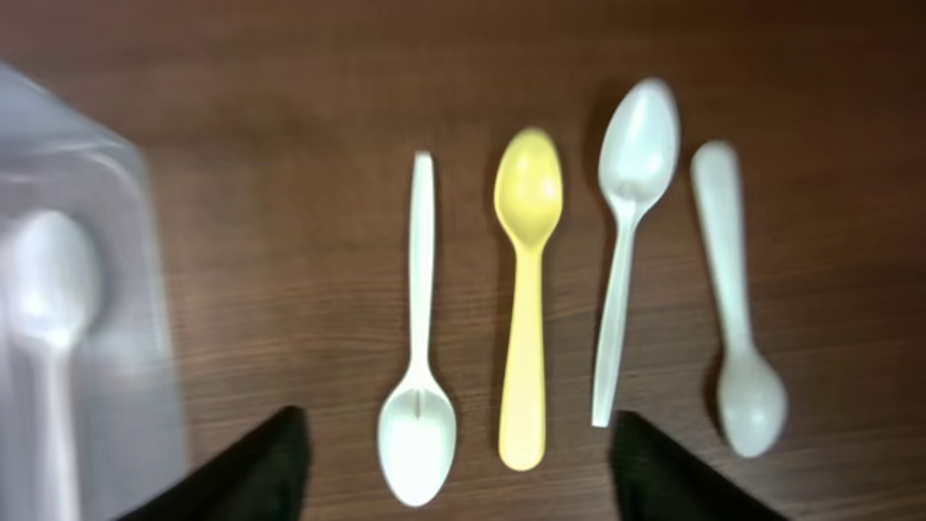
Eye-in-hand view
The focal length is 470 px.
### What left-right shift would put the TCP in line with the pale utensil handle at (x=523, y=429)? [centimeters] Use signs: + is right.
3.0

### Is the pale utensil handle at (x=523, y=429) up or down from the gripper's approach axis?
down

